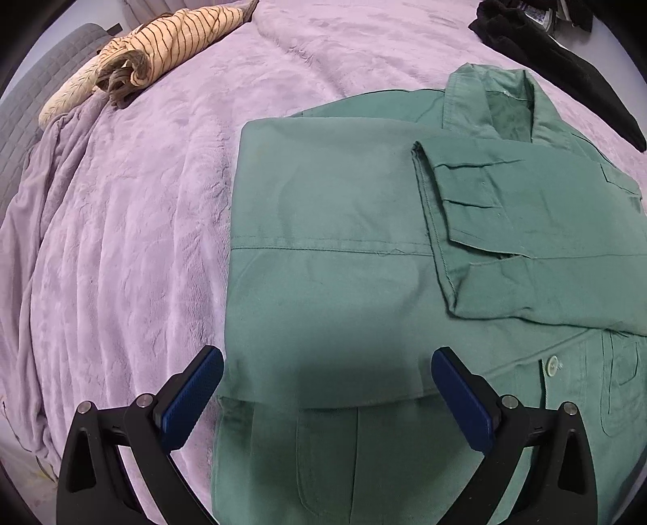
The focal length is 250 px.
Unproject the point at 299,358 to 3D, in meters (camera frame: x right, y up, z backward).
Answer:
(-0.015, -0.046, -0.133)

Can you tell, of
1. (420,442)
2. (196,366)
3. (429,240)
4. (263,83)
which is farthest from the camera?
(263,83)

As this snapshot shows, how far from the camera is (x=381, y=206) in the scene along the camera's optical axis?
153mm

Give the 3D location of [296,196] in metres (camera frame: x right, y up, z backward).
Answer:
(-0.020, 0.053, -0.160)

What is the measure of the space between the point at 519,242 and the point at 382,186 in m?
0.108

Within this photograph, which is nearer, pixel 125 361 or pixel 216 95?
pixel 125 361

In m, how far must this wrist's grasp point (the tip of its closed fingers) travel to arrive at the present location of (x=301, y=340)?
0.015

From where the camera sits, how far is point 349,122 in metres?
0.168

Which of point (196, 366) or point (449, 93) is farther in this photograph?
point (449, 93)

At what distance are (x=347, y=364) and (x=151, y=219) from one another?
22.5 cm

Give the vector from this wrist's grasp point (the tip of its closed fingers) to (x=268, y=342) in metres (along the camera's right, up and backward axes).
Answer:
(-0.033, -0.004, -0.006)

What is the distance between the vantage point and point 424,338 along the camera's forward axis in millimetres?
129

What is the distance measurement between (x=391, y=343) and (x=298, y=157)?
14.1cm

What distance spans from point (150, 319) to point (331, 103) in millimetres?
240

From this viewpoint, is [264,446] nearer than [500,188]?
Yes

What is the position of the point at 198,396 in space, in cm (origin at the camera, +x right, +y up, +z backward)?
(-5.2, -4.9, -8.2)

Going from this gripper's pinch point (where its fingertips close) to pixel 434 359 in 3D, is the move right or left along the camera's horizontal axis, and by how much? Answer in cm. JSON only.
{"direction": "right", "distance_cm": 5.3}

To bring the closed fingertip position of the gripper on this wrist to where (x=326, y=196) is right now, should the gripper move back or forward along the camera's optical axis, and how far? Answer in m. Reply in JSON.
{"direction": "forward", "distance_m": 0.028}

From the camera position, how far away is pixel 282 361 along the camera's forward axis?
0.435ft

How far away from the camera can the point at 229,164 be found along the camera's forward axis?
0.630ft

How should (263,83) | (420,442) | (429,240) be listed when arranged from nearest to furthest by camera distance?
(420,442)
(429,240)
(263,83)

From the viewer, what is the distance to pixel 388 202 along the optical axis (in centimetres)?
15.3

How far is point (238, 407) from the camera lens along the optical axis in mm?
131

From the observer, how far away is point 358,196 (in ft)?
0.512

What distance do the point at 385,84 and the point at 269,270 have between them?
21.0 centimetres

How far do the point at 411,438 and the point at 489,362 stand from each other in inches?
2.54

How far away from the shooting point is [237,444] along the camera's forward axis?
0.394 feet
